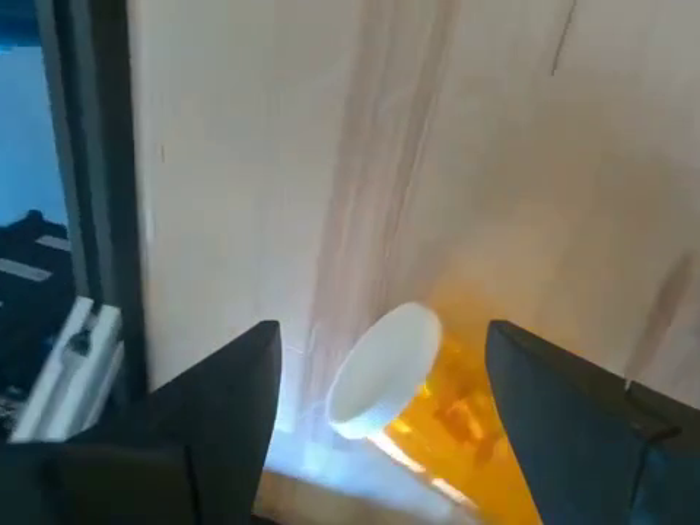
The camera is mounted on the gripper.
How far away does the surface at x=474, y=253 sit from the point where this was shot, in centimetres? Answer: I'd estimate 14 centimetres.
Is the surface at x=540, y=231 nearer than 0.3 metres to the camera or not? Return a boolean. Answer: True
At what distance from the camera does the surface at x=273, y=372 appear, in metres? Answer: Roughly 0.09 metres.
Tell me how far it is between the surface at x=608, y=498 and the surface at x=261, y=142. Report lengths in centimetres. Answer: Straight line: 12 centimetres.
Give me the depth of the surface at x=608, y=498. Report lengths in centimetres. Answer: Around 6 centimetres.
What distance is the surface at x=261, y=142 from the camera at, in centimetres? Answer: 14 centimetres or so.
